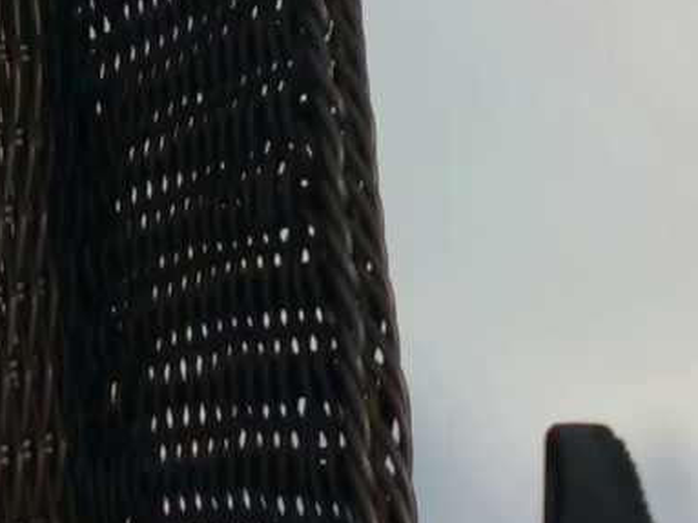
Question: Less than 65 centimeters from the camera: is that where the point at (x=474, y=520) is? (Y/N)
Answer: Y.

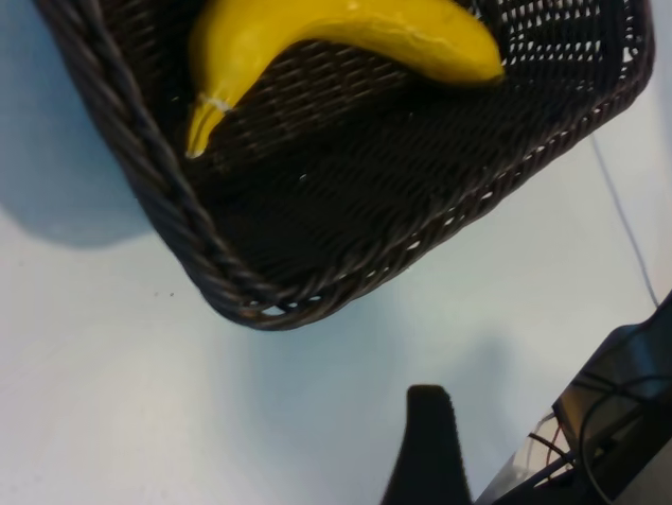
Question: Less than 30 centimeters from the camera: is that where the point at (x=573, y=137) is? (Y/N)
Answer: Y.

